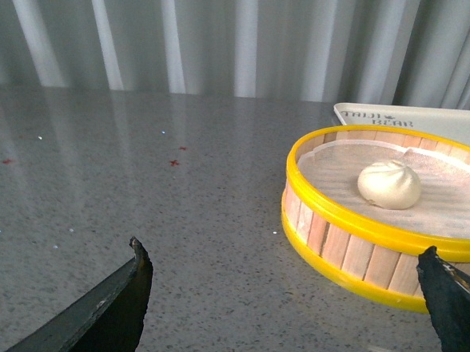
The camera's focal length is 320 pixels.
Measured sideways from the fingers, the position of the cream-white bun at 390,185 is 11.8 cm to the right.
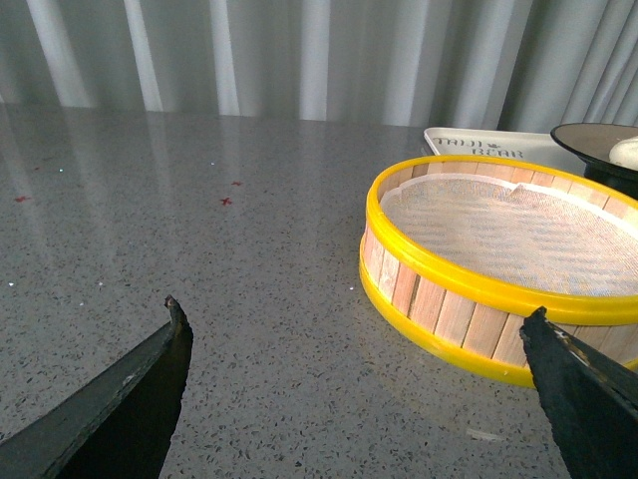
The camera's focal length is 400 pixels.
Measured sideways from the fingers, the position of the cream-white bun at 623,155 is 30.7 cm to the right.
